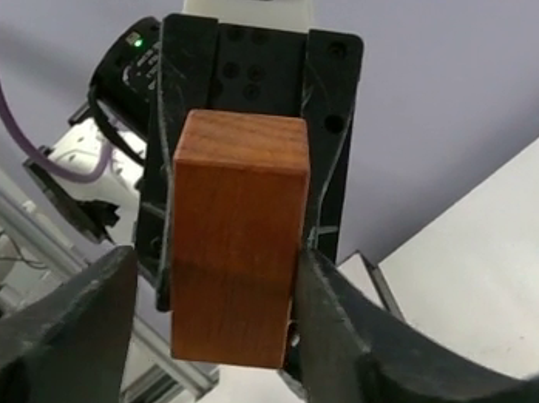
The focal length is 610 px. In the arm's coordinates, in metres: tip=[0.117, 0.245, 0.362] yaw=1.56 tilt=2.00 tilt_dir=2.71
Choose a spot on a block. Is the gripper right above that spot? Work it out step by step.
Block: pixel (237, 235)
Spot straight below the gripper: (213, 261)
Gap right in the picture ≈ 0.009 m
Gap up in the picture ≈ -0.004 m
Picture right, in the arm's axes = (cos(yaw), sin(yaw)) = (cos(1.56), sin(1.56)) = (0.011, 1.000)
Picture up, in the arm's axes = (-sin(yaw), cos(yaw)) = (-1.000, 0.011)
Move = gap right × picture right + gap up × picture up = 0.009 × (0.011, 1.000) + (-0.004) × (-1.000, 0.011) = (0.004, 0.009) m
New position = tip + move = (0.117, 0.245) + (0.004, 0.009) = (0.121, 0.254) m
Length of the move = √(0.004² + 0.009²) = 0.010 m
Lined up (within 0.02 m)? 0.010 < 0.02, so yes
